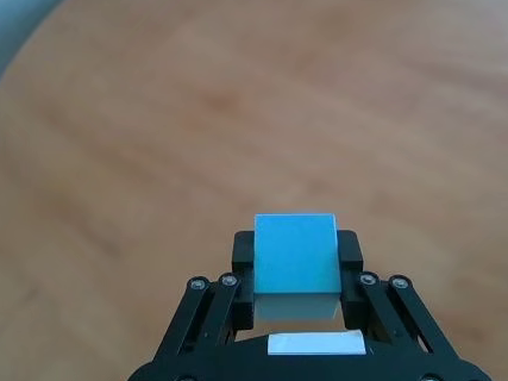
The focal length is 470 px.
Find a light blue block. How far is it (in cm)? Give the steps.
Location: (298, 279)
Edge pixels: (297, 214), (297, 318)
Span in pixels = 318 - 214 = 104 px
True span: about 3.5 cm
Depth = focal length * true span / span in pixels = 470 * 3.5 / 104 = 15.8 cm
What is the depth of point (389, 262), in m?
0.211
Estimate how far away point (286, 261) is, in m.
0.156
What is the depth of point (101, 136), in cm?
26.7
